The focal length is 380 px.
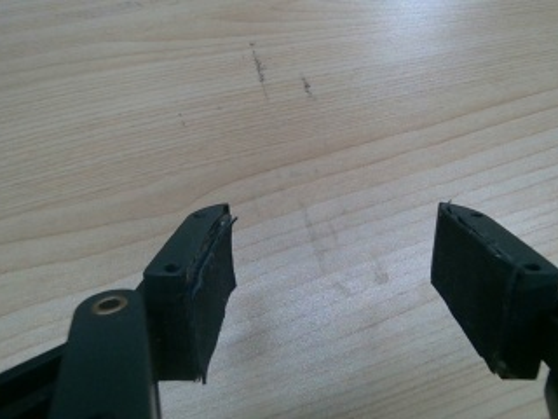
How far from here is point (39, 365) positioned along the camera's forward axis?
0.066 meters

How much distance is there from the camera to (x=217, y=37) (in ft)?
0.688

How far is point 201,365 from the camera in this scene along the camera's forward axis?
0.253 feet

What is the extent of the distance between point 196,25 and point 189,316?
191 mm

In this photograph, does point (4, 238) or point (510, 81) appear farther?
point (510, 81)

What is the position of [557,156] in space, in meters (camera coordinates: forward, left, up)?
(0.169, -0.129, 0.025)

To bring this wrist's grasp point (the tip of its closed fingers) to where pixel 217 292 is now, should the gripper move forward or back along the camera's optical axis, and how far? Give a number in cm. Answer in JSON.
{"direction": "back", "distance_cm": 2.5}

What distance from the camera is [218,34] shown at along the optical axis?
0.210 meters

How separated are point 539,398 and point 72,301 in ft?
0.555

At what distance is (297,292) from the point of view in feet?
0.481

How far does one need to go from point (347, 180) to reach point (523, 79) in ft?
0.371

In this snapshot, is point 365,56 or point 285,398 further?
point 365,56

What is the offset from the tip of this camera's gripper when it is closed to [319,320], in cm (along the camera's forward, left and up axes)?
(2.9, -0.1, -3.4)

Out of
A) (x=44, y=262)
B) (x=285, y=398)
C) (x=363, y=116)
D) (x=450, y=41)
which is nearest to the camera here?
(x=285, y=398)

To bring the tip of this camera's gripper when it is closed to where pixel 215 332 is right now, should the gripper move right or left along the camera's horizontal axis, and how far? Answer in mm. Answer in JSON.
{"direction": "left", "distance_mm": 29}

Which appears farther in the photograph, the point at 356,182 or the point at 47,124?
the point at 47,124

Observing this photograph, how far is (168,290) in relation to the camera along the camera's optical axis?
0.071 meters

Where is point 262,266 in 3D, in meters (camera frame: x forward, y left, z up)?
(0.152, 0.006, -0.023)

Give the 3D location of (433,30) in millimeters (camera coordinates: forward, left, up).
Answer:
(207, -86, 100)

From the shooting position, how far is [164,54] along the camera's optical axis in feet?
0.674

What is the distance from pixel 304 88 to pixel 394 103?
0.151ft

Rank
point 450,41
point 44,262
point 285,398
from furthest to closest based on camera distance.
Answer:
point 450,41
point 44,262
point 285,398

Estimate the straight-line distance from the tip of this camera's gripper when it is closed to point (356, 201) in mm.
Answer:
55

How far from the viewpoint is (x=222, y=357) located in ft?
0.452

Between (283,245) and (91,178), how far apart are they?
0.303 ft

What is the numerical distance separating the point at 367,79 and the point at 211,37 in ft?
0.290

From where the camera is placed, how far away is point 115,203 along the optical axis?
0.168 metres
